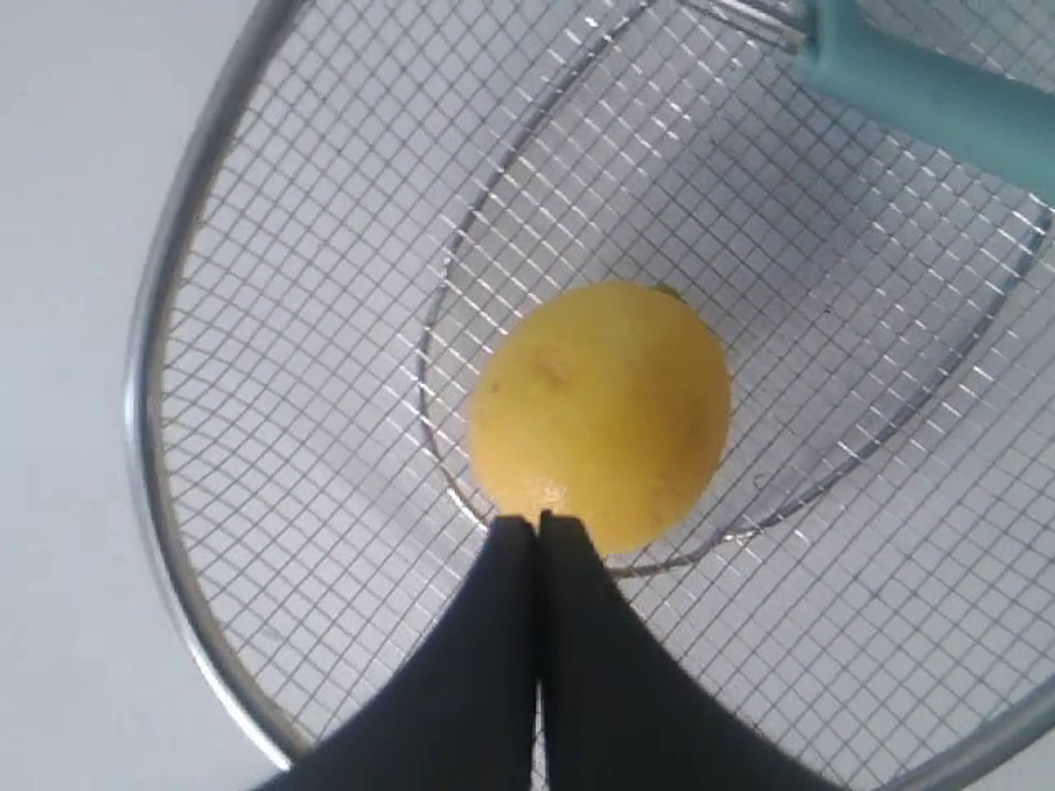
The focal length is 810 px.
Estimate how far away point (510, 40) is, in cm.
20.8
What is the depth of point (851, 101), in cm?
19.3
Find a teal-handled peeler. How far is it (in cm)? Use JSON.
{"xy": [940, 91], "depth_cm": 18.4}
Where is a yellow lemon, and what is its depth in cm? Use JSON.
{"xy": [602, 414], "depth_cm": 16.1}
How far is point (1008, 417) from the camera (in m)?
0.224
